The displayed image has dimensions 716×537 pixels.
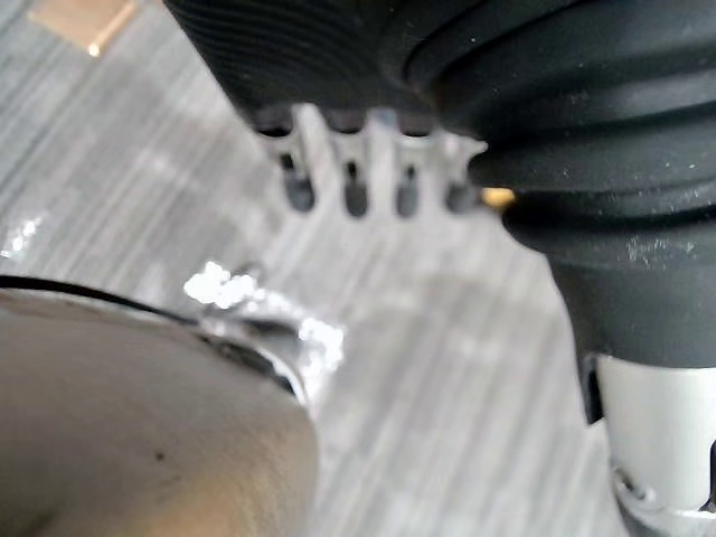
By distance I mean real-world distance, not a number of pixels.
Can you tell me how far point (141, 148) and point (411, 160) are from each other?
0.551m

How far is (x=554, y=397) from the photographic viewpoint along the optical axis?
67.8 centimetres

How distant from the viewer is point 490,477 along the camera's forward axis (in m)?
0.629

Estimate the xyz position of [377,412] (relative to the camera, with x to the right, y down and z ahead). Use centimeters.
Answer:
(1.4, 23.1, 58.2)

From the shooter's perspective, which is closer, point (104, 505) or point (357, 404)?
point (104, 505)

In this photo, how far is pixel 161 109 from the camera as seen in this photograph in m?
0.533

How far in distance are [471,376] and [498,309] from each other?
139mm

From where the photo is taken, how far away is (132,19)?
53.3 centimetres

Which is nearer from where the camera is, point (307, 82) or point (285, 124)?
point (307, 82)

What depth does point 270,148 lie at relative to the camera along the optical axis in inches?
4.91

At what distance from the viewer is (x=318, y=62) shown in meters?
0.071

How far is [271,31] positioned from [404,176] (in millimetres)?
96

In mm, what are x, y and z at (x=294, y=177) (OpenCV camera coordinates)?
(-31, -42, 140)

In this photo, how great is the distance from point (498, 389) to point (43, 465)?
669 millimetres

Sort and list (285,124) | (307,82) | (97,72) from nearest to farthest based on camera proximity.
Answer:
(307,82), (285,124), (97,72)

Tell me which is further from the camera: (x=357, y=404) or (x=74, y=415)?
(x=357, y=404)

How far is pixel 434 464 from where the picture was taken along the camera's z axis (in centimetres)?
60.3

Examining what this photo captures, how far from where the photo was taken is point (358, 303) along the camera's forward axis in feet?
1.917

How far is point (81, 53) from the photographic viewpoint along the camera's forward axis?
51.1 centimetres

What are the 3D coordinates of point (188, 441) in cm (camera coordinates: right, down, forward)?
(-7.0, 6.3, 13.0)

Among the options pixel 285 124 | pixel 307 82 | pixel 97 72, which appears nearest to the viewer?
pixel 307 82

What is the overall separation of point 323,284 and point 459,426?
1.177 ft

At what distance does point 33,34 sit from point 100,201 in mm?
279
